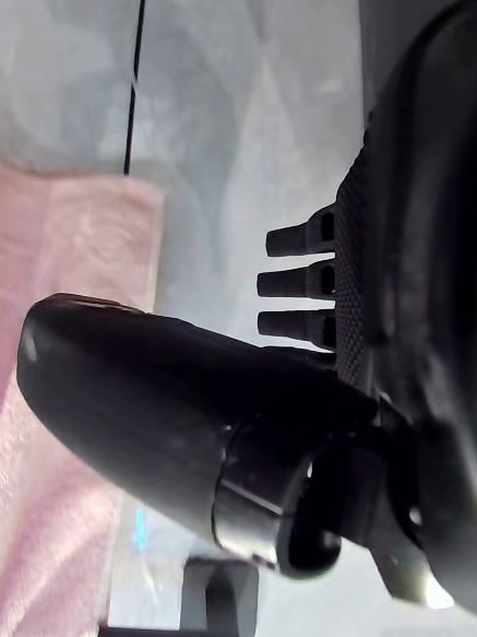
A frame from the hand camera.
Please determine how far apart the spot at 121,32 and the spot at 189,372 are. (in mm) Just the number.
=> 403
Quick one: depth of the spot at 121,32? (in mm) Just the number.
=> 331
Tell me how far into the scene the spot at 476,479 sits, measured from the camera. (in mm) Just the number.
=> 39
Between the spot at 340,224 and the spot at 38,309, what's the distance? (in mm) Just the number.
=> 82
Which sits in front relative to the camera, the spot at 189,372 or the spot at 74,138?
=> spot at 189,372
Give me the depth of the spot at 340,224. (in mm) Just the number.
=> 81
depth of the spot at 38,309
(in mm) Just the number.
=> 91
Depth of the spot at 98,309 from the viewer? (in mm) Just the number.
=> 86
